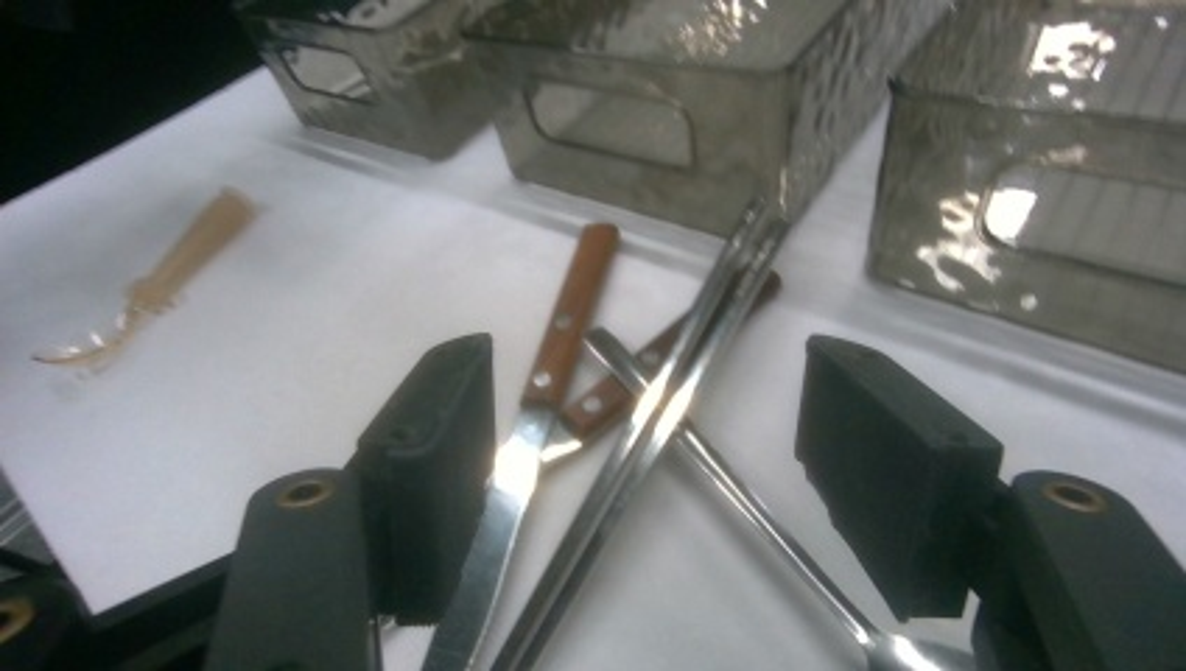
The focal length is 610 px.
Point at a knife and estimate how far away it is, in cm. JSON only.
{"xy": [460, 636], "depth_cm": 16.2}
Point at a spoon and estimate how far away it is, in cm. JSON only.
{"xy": [227, 213], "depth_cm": 33.3}
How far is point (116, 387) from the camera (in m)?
0.270
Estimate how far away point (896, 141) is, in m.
0.185
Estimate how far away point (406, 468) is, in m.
0.069
